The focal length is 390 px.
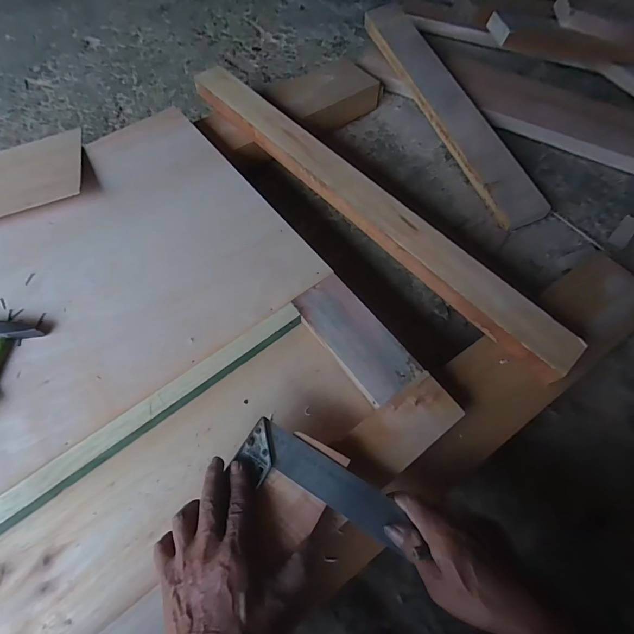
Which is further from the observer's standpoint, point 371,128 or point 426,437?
point 371,128

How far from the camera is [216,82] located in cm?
74.9

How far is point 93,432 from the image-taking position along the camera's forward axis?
46.2 cm

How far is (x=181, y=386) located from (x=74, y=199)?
0.36 m

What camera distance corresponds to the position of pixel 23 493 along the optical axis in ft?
1.44

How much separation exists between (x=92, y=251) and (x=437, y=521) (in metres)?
0.57

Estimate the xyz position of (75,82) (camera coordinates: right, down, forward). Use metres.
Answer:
(-0.575, -0.557, 0.928)

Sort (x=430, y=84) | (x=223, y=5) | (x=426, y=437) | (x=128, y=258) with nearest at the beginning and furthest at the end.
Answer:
(x=426, y=437), (x=128, y=258), (x=430, y=84), (x=223, y=5)

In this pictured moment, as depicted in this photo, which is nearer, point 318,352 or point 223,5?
point 318,352

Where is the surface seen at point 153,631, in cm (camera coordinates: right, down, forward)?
(-15.8, 30.4, 37.8)

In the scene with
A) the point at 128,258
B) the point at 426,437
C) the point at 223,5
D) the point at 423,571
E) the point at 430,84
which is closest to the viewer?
the point at 423,571

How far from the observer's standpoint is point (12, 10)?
3.529ft

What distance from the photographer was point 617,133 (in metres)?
0.74

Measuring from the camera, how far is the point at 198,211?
605mm

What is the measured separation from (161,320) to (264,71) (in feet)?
2.40

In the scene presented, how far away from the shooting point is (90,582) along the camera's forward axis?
1.395 ft

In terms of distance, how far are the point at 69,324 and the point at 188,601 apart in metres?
0.38

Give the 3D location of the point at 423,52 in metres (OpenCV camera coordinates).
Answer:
(0.221, -0.549, 0.810)

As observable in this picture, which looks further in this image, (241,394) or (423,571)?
(241,394)

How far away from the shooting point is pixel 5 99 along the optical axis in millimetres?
901

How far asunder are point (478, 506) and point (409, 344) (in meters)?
0.26

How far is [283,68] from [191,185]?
510 mm

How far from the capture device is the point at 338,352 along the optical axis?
0.51 metres
